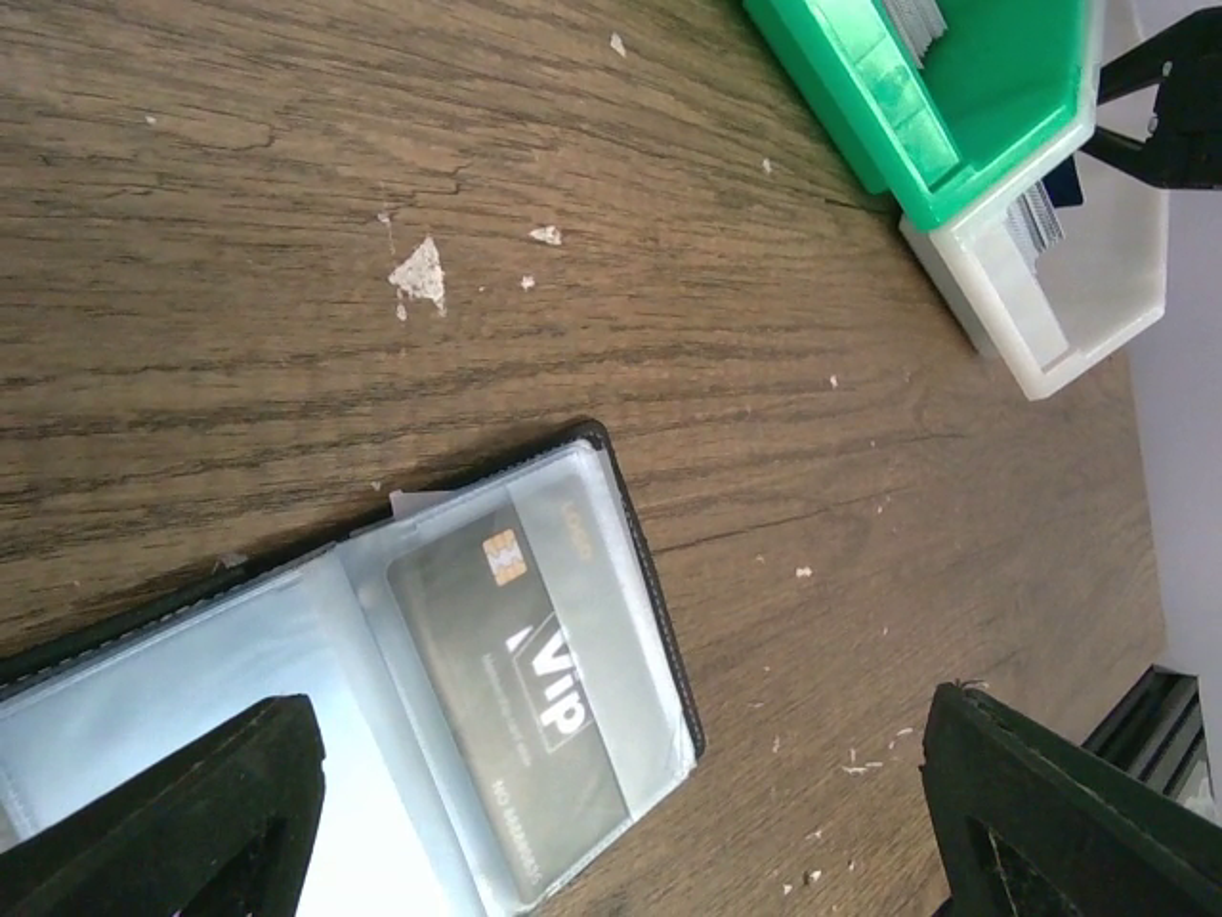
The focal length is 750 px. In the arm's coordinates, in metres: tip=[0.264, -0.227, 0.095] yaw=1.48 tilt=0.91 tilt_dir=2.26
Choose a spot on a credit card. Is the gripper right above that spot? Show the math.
Credit card: pixel (472, 597)
Where the gripper would land: (369, 683)
Offset right in the image ~ 0.022 m
Offset up in the image ~ 0.017 m
Image right, in the arm's axes = (cos(yaw), sin(yaw)) = (cos(1.48), sin(1.48)) = (0.091, 0.996)
Image up, in the arm's axes = (-sin(yaw), cos(yaw)) = (-0.996, 0.091)
Move = offset right * image right + offset up * image up = 0.022 * (0.091, 0.996) + 0.017 * (-0.996, 0.091) = (-0.015, 0.023) m
New position = tip + move = (0.264, -0.227) + (-0.015, 0.023) = (0.249, -0.204) m
Distance to move = sqrt((-0.015)**2 + 0.023**2) = 0.027 m
Lined up (within 0.02 m)? 0.027 >= 0.02, so no
